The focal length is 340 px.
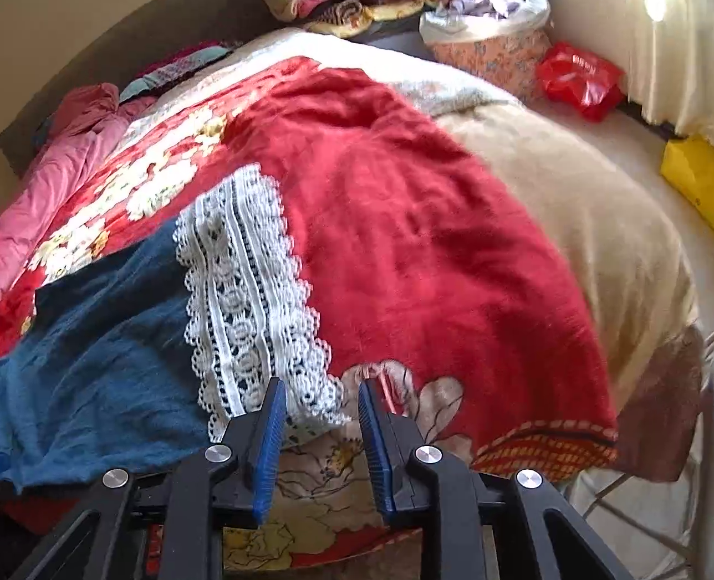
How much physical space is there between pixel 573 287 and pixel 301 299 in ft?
0.488

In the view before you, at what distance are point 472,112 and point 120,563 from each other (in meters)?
0.378

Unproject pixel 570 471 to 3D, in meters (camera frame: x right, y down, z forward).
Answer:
(0.119, 0.095, 0.139)

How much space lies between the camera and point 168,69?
1275mm

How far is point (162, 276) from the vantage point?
216 millimetres

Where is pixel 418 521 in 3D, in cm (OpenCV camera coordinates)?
(1.5, 5.1, 6.3)

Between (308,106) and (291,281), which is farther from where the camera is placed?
(308,106)

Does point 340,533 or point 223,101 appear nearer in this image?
point 340,533

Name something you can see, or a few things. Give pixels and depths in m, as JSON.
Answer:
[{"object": "bed", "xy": [601, 230], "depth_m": 0.172}, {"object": "red floral blanket", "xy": [407, 219], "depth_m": 0.208}, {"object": "blue pants", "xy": [102, 379], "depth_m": 0.194}]

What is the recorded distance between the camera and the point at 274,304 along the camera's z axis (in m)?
0.182

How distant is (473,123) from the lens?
27.8 cm

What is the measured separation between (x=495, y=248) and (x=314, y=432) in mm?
134

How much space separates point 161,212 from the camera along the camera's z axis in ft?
1.090

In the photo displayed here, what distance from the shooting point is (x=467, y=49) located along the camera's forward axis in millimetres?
1078

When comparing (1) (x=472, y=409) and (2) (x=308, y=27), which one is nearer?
(1) (x=472, y=409)

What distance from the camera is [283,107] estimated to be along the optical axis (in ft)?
1.112

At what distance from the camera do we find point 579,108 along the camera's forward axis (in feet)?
3.267

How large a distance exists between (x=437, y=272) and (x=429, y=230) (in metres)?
0.029
